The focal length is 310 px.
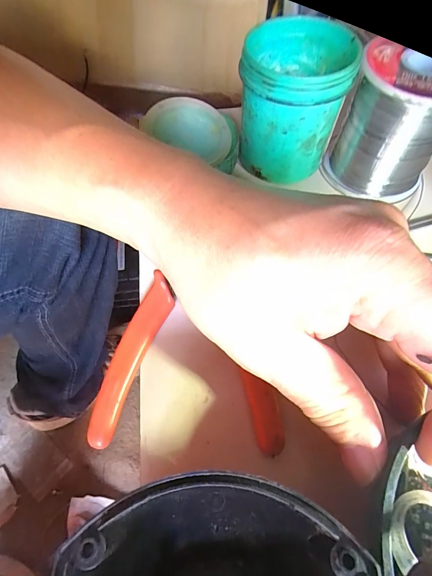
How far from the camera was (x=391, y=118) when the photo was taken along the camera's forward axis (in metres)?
0.165

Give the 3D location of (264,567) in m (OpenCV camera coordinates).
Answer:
(0.018, 0.103, 0.114)

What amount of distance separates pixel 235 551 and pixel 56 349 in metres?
0.307

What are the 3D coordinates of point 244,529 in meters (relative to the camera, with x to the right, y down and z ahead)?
(0.010, 0.089, 0.114)

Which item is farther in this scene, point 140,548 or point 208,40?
point 208,40

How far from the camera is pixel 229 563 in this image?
0.116 metres

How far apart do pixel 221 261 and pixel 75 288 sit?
0.237 m

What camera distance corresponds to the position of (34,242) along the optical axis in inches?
9.10

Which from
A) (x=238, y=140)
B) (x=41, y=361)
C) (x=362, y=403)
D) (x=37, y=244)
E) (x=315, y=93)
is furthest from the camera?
(x=41, y=361)

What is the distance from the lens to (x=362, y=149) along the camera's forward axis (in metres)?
0.186

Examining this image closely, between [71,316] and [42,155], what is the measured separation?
215mm

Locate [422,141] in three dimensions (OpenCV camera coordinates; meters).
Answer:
(0.110, -0.078, 0.165)

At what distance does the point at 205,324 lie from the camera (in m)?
0.113

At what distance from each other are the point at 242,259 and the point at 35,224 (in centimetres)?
19.2

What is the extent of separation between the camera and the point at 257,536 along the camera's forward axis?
11.3cm

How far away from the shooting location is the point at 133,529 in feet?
0.338

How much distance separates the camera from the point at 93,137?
0.425ft

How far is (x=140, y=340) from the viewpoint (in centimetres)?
15.6

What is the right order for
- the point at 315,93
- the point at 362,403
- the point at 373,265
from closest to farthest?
the point at 373,265 < the point at 362,403 < the point at 315,93

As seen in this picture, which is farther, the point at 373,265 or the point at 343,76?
the point at 343,76

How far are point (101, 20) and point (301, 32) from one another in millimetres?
470

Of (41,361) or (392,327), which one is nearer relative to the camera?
(392,327)

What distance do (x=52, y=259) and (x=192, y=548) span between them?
0.203 m
